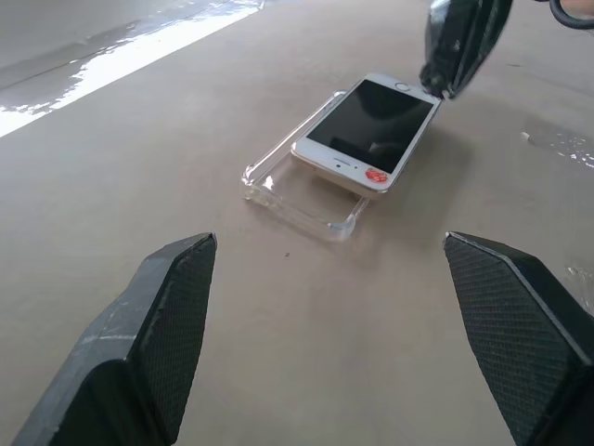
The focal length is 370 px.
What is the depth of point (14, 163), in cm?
17.1
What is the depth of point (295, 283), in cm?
15.0
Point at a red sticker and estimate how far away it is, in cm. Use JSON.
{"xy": [372, 174], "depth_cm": 18.0}
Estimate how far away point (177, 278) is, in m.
0.07
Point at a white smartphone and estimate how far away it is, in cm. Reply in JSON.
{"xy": [359, 146], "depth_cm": 19.5}
